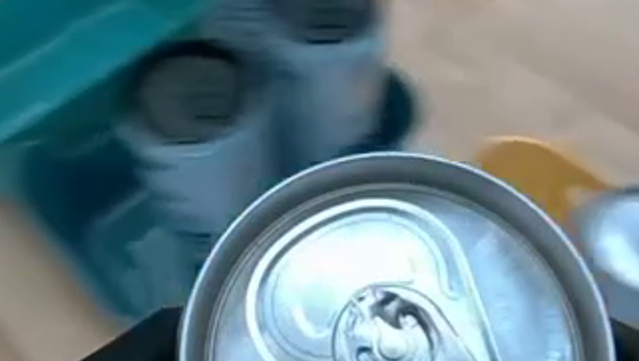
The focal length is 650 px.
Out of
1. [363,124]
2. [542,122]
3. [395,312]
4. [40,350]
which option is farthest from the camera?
[542,122]

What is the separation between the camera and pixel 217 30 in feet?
1.138

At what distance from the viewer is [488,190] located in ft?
0.300

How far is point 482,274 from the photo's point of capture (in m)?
0.087

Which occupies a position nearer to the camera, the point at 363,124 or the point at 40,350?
the point at 363,124

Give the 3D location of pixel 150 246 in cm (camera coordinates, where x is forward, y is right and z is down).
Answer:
(40.1, -10.5, 4.1)

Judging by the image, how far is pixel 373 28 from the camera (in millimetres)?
290

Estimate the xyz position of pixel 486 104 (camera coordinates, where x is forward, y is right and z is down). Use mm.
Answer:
(473, 122, -54)

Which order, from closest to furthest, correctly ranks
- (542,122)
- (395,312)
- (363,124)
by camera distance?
1. (395,312)
2. (363,124)
3. (542,122)

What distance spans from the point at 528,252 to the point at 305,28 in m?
0.215

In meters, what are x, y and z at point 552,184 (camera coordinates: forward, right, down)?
(0.354, 0.128, 0.003)

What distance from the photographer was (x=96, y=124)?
1.266ft

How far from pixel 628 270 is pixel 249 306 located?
8.63 inches

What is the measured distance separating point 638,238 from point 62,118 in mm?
302

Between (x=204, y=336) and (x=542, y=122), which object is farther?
(x=542, y=122)

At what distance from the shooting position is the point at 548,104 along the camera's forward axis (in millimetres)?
474

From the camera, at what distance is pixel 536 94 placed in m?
0.479

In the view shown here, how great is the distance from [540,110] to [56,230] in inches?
13.22

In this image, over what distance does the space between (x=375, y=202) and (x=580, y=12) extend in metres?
0.504

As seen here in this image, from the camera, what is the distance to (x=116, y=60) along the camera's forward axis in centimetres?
49.0

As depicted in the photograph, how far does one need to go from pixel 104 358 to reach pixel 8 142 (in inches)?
12.03

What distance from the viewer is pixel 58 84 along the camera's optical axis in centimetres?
47.6

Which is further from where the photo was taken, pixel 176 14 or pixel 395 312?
pixel 176 14
